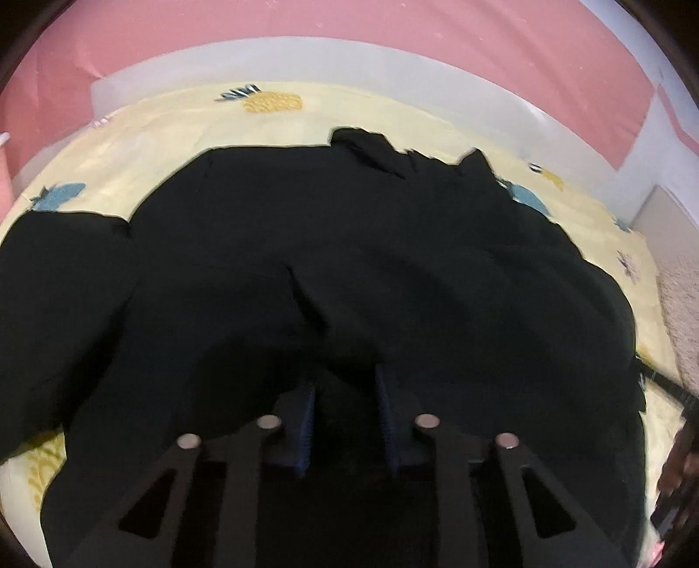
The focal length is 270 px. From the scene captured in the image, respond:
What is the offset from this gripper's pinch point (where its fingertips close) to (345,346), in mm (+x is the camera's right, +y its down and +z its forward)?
(0, -13, -6)

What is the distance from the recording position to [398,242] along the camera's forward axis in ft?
0.58

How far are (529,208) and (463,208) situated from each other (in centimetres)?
13.8

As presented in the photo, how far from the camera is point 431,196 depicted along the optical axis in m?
0.22

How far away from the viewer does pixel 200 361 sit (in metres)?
0.11

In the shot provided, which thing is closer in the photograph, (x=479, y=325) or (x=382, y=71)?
(x=479, y=325)

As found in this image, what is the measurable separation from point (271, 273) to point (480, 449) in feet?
0.43

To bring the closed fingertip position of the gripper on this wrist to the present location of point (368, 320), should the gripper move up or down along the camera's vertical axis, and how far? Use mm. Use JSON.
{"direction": "up", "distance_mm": 24}

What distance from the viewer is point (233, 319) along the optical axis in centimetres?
12.6

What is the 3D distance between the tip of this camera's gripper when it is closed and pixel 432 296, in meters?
0.07

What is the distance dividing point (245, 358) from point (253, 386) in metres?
0.01

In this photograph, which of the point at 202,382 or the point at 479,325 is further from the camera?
the point at 479,325

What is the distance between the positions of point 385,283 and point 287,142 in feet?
0.95

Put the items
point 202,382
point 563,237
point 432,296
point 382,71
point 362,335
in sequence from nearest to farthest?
1. point 202,382
2. point 362,335
3. point 432,296
4. point 563,237
5. point 382,71

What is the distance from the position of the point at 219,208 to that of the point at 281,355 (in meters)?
0.12

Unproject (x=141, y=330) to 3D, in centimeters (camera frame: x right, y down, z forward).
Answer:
(-10.5, 1.6, 10.9)

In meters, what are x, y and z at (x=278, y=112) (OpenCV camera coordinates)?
(-0.118, -0.326, 0.373)

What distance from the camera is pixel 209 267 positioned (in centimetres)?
13.9

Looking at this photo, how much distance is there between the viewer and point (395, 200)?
0.21 meters

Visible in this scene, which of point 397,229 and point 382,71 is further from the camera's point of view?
point 382,71

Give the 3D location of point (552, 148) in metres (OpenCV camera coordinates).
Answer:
(0.601, -0.441, 0.513)

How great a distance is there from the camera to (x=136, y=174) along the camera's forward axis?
0.24 metres

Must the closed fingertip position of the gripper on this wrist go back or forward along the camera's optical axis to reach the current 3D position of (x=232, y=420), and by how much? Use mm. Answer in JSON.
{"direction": "back", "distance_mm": 32}

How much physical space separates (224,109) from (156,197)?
32.1 centimetres

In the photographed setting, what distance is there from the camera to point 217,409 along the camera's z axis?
100mm

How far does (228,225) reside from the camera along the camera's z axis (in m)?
0.16

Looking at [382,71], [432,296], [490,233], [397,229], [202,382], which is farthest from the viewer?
[382,71]
